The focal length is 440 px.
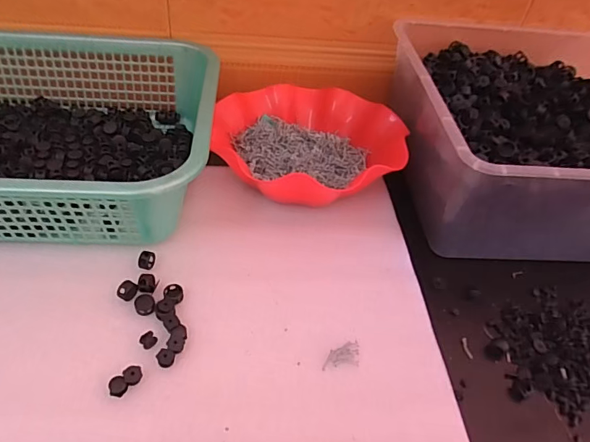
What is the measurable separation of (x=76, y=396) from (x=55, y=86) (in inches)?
16.70

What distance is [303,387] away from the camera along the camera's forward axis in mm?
350

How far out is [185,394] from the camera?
13.22 inches

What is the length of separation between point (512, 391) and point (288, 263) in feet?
0.74

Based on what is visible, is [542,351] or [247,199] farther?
[247,199]

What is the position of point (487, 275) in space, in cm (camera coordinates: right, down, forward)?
(20.2, 5.7, 47.0)

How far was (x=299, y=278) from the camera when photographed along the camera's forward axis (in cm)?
42.2

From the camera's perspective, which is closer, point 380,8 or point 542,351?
point 542,351

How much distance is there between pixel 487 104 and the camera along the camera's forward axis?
0.53 meters

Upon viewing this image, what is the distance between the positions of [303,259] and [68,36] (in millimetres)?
417

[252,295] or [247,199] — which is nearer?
[252,295]

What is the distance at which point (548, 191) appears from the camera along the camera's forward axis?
397 mm

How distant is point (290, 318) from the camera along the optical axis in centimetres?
39.3

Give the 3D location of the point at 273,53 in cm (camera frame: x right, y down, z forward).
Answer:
(-2.9, -22.7, 59.2)

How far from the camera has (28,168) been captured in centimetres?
47.2

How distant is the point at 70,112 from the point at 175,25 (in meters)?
0.18

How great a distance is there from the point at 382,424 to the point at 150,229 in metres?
0.26

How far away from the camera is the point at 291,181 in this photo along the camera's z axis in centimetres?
42.4

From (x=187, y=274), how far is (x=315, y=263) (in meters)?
0.12

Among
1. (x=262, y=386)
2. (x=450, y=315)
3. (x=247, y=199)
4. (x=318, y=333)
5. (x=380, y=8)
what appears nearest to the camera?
(x=262, y=386)

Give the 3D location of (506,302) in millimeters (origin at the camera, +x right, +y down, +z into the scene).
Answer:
(208, 80, 442)

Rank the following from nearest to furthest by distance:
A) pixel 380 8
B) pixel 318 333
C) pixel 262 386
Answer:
pixel 262 386, pixel 318 333, pixel 380 8

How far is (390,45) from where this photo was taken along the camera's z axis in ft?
1.93
